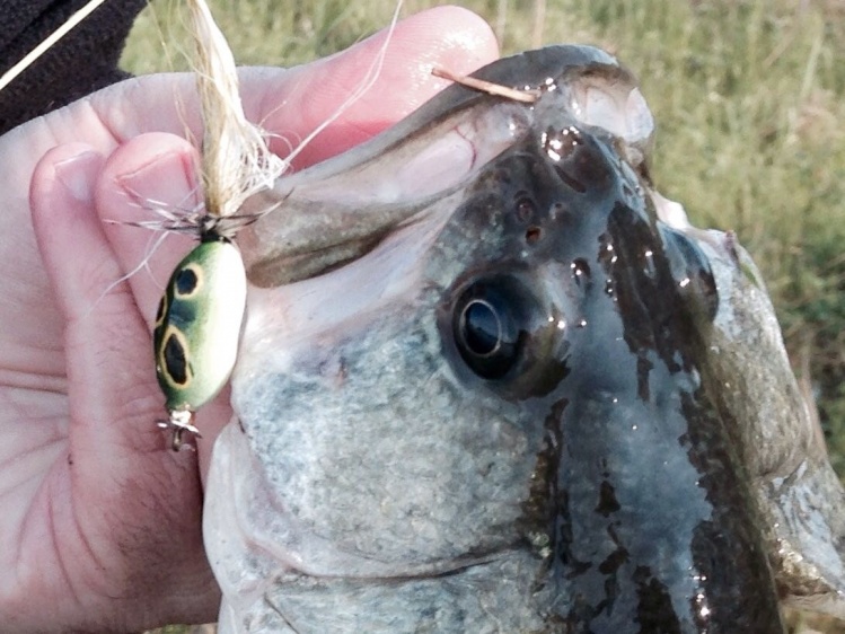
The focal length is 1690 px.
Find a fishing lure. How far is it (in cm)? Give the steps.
Location: (197, 331)
Edge pixels: (173, 448), (220, 234)
Size in pixels = sqrt((220 - 173)^2 + (448 - 234)^2) = 219 px
True size: about 4.6 cm
Depth = focal length * true size / size in pixels = 1690 * 4.6 / 219 = 35.5 cm
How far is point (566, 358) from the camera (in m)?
0.34
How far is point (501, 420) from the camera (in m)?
0.34
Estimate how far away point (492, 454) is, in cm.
34.3
